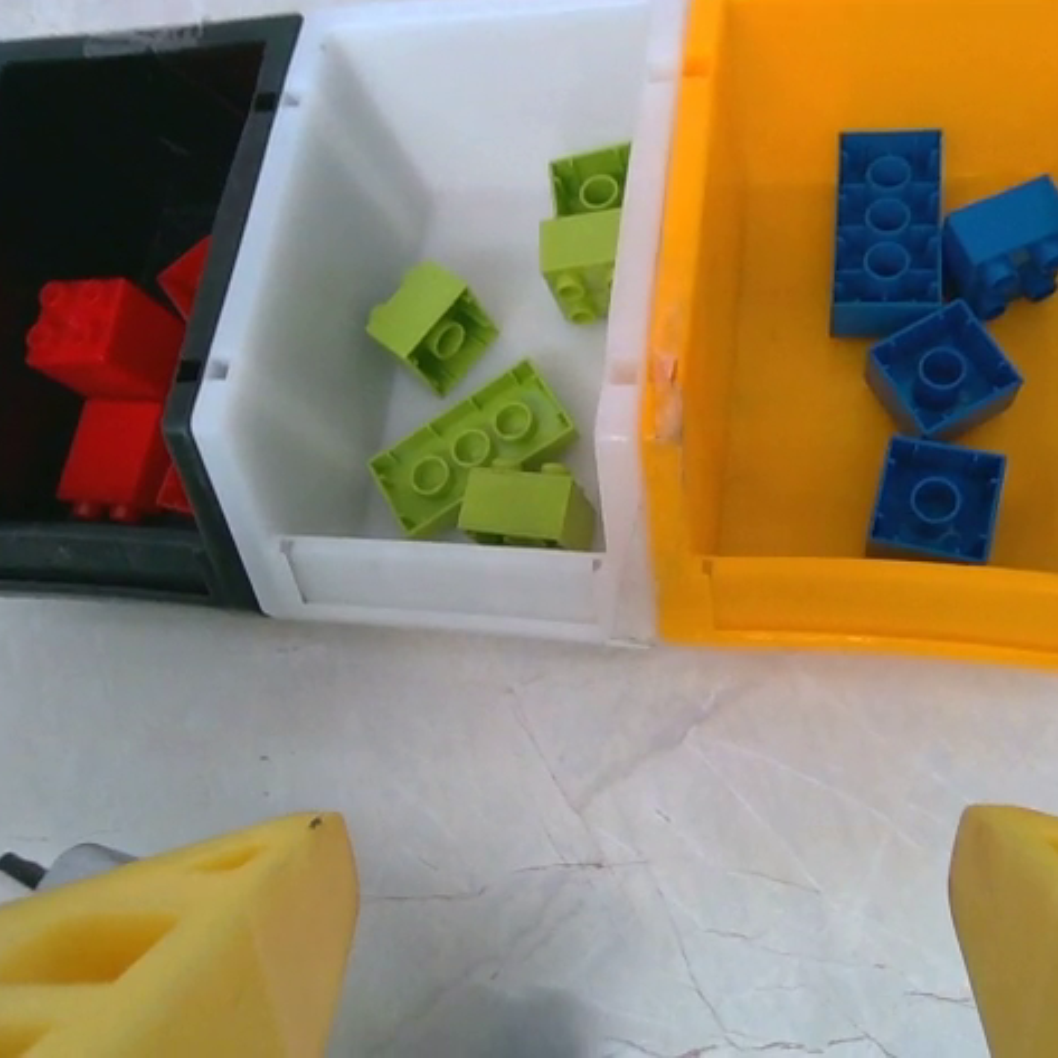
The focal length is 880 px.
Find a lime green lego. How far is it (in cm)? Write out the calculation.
Location: (430, 325)
Edges: (398, 290), (475, 362)
Apparent size = √((475 − 398)² + (362 − 290)²) = 105 px
True size ≈ 3.5 cm
Distance from the camera = focal length × true size / apparent size = 880 × 3.5 / 105 = 29.3 cm
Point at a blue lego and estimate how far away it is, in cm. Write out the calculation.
Location: (1007, 242)
Edges: (993, 198), (1034, 299)
Apparent size = √((1034 − 993)² + (299 − 198)²) = 109 px
True size ≈ 3.3 cm
Distance from the camera = focal length × true size / apparent size = 880 × 3.3 / 109 = 26.6 cm
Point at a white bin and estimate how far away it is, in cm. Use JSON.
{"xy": [430, 108], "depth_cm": 29.0}
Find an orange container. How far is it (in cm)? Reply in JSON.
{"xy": [1056, 79], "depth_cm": 24.6}
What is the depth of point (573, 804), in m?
0.26
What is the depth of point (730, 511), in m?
0.27
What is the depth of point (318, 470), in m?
0.27
